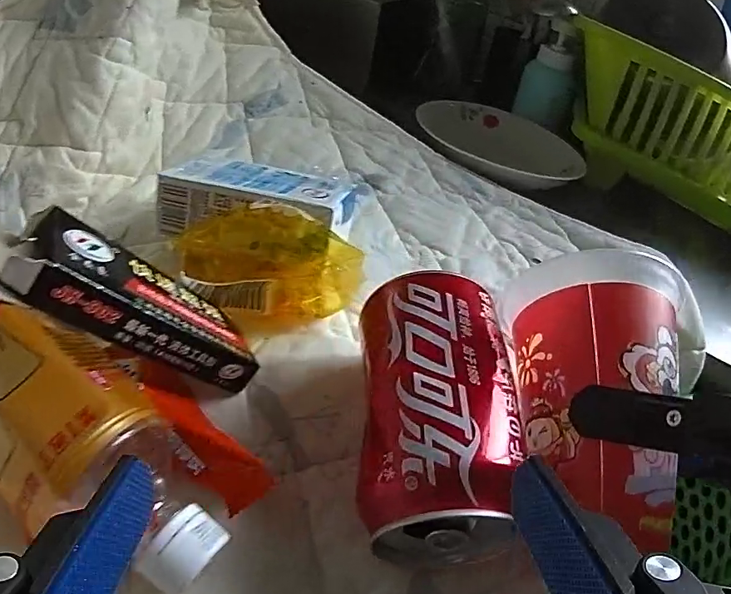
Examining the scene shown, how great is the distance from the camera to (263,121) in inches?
16.13

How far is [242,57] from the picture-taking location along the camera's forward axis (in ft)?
1.37

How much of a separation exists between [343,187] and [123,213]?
15.4 cm

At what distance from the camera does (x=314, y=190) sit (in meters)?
0.29

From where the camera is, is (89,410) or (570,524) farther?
(89,410)

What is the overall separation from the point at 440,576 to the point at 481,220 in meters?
0.28

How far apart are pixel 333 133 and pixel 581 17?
28.7 cm

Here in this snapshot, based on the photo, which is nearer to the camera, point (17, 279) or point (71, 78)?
point (17, 279)

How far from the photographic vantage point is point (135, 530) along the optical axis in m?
0.10

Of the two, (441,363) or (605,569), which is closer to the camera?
(605,569)

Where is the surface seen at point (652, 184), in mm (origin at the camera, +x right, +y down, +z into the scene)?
(322, -129, 502)

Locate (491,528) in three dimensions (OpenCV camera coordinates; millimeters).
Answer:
(44, 78, 159)

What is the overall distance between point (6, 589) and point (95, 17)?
359 millimetres

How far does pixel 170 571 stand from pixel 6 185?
290mm

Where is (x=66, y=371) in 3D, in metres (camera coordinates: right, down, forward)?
(-0.093, 0.022, 0.139)

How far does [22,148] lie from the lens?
288mm

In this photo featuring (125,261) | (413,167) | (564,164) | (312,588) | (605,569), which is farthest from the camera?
(564,164)

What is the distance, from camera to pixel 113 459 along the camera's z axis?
134 millimetres

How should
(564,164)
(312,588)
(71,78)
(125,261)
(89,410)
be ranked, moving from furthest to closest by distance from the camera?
(564,164) → (71,78) → (125,261) → (312,588) → (89,410)

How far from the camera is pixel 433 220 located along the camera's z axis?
1.227 feet

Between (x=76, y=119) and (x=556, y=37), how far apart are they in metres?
0.54

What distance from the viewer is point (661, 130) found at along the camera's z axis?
459mm

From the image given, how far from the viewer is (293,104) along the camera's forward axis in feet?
1.40
